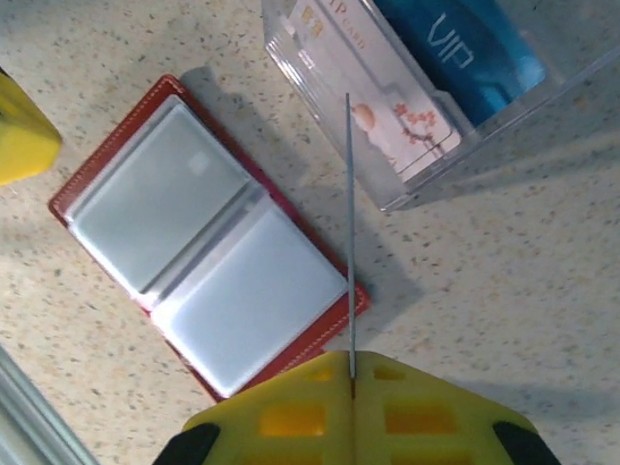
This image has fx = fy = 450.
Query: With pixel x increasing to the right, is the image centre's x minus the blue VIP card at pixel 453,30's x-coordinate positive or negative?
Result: negative
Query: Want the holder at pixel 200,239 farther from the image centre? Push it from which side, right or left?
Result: right
